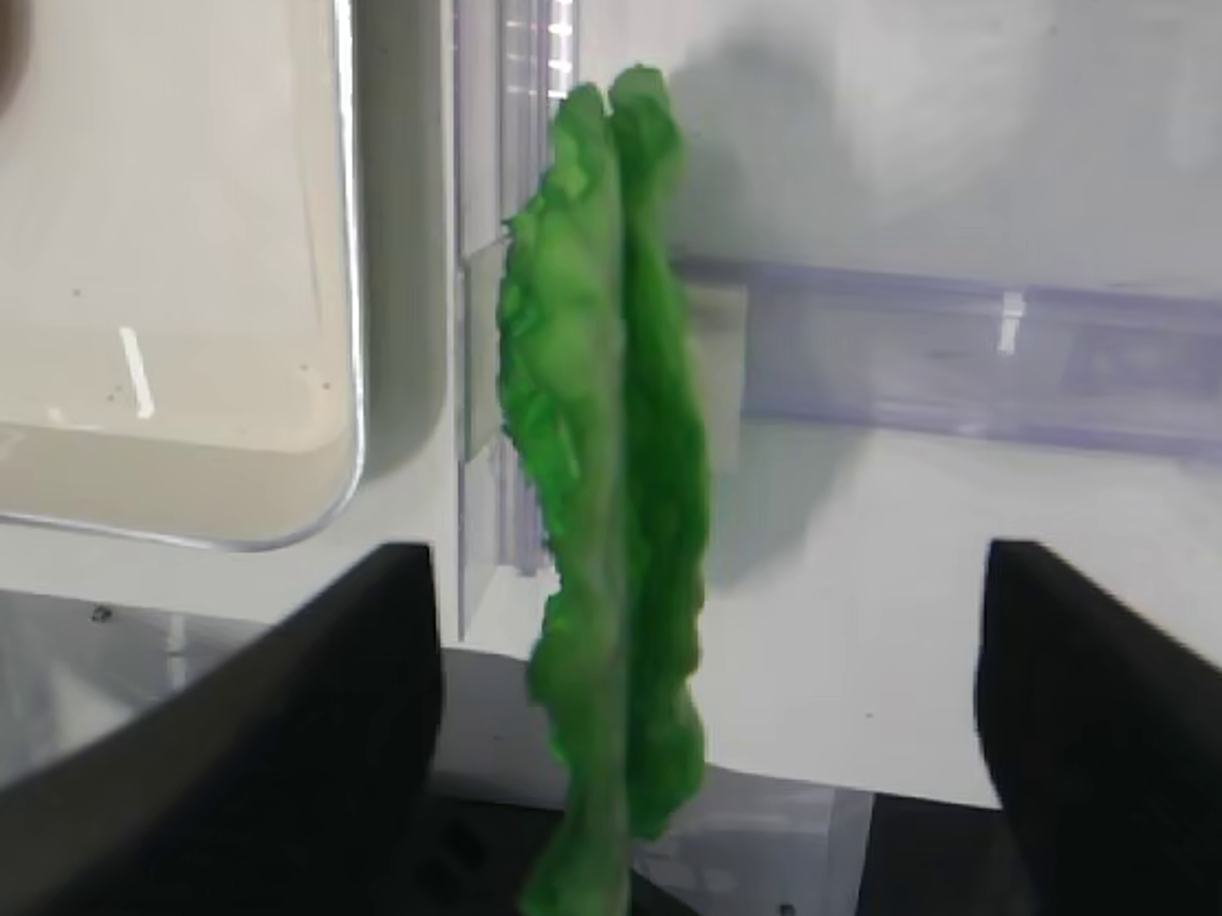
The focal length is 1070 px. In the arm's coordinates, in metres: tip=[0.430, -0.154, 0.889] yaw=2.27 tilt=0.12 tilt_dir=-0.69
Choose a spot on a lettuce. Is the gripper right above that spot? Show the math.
Lettuce: pixel (613, 536)
Going straight down, the gripper lands at: (720, 547)
Offset right in the picture ≈ -0.011 m
Offset up in the picture ≈ 0.010 m
Picture right, in the arm's axes = (cos(yaw), sin(yaw)) = (cos(2.27), sin(2.27)) = (-0.644, 0.765)
Picture up, in the arm's axes = (-sin(yaw), cos(yaw)) = (-0.765, -0.644)
Move = offset right × picture right + offset up × picture up = -0.011 × (-0.644, 0.765) + 0.010 × (-0.765, -0.644) = (-0.001, -0.015) m
Goal = tip + move = (0.430, -0.154) + (-0.001, -0.015) = (0.429, -0.169) m
Distance to move = √((-0.001)² + (-0.015)²) = 0.015 m
Lined up (within 0.02 m)? 0.015 < 0.02, so yes
